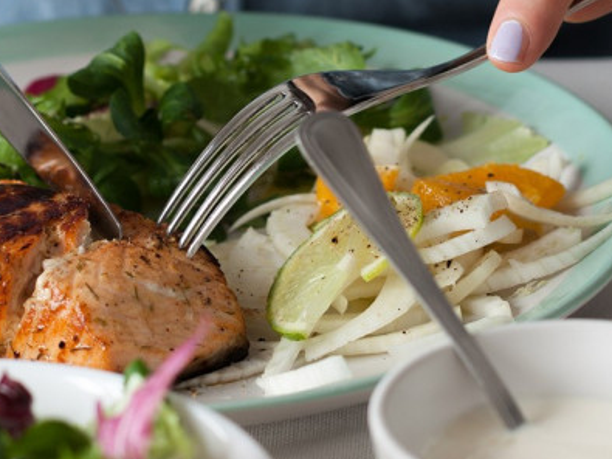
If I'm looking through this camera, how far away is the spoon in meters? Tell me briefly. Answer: 0.367 meters, roughly.
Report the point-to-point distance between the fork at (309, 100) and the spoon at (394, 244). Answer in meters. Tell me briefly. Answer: Looks like 0.103 meters.
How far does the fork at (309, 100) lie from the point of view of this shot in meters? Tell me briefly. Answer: 0.465 meters, roughly.
